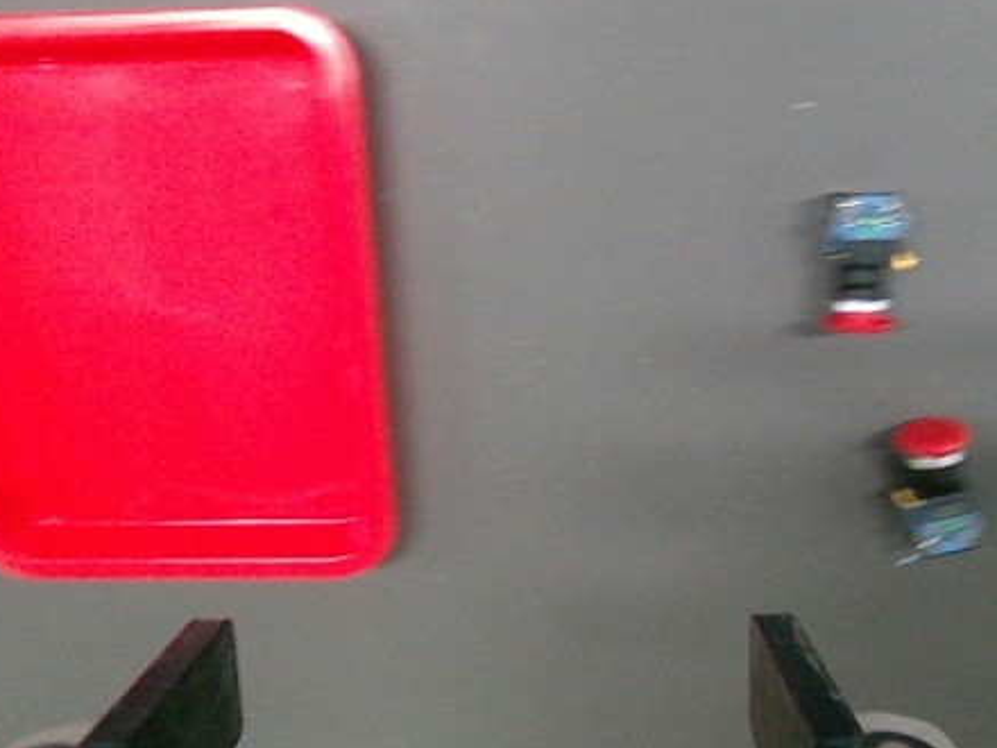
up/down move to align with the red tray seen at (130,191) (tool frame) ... 12.0 cm up
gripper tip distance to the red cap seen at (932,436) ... 42.0 cm
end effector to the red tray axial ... 35.7 cm
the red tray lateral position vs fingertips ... 23.7 cm left
